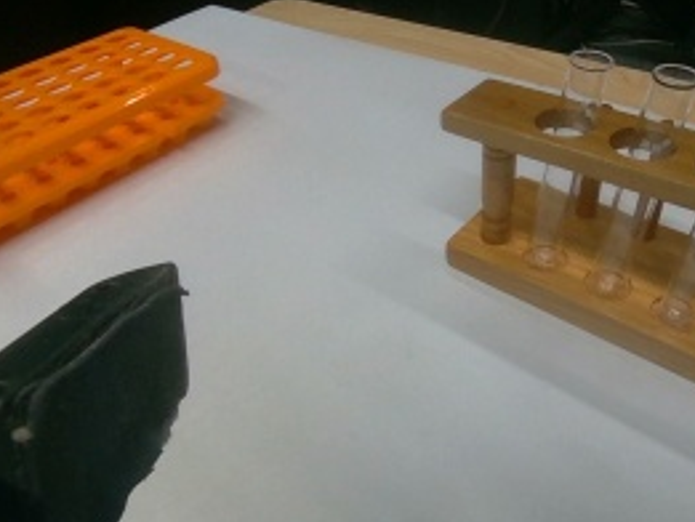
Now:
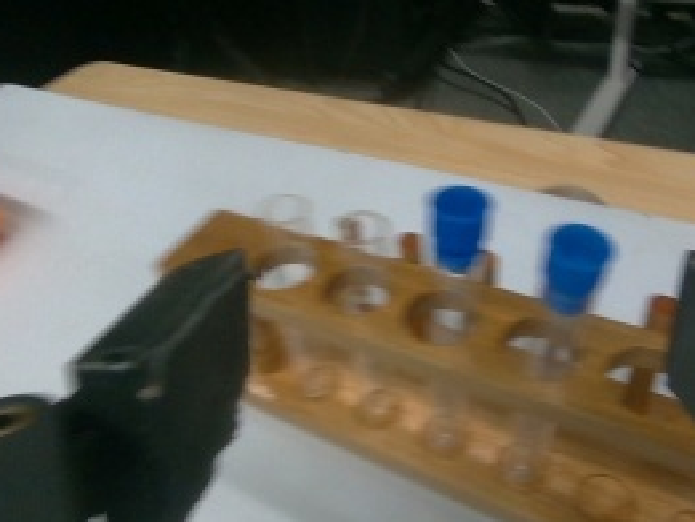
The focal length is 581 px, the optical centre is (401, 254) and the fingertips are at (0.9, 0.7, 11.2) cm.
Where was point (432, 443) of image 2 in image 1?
[666, 316]
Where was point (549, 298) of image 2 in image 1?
out of view
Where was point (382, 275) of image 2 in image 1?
[663, 136]
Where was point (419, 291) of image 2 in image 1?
out of view
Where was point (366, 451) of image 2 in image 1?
[590, 322]
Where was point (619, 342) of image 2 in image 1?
out of view
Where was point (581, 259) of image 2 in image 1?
out of view
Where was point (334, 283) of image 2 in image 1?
[614, 138]
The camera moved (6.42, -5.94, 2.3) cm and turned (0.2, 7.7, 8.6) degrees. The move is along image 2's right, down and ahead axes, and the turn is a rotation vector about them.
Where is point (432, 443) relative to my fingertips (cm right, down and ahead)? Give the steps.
Same point in image 1: (666, 316)
Lens distortion: small
Corrected for the turn = (666, 316) rotated by (-0.2, -7.7, -8.6) degrees = (583, 282)
Parallax in y = 282 - 443 = -161 px
Pixels from centre = 282 - 254 = 28 px
Depth = (focal length × move down - pixels from centre × move ahead) / parallax = (581 × (-5.94) - 28 × 2.3) / (-161) = (-3451.14 - 64.4) / (-161) = -3515.54 / (-161) = 21.8 cm
Right of the camera = (x - centre x) × depth / focal length = (432 - 401) × 21.8 / 581 = 1.2 cm
Down from the camera = (y - centre y) × depth / focal length = (443 - 254) × 21.8 / 581 = 7.1 cm
From the fingertips = (right, down, depth) - fingertips = (1.2, 7.1, 21.8) - (0.9, 0.7, 11.2) = (0.3, 6.4, 10.6) cm
If I closed now, would that point be between the fingertips? no
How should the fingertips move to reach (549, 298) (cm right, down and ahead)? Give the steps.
Same point in image 1: out of view, so can't triangulate
Estimated depth ≈ 14.7 cm
Right of the camera = (x - centre x) × depth / focal length = (549 - 401) × 14.7 / 581 = 3.7 cm
Down from the camera = (y - centre y) × depth / focal length = (298 - 254) × 14.7 / 581 = 1.1 cm
From the fingertips = (right, down, depth) - fingertips = (3.7, 1.1, 14.7) - (0.9, 0.7, 11.2) = (2.8, 0.4, 3.5) cm
If I closed now, would that point be between the fingertips? no
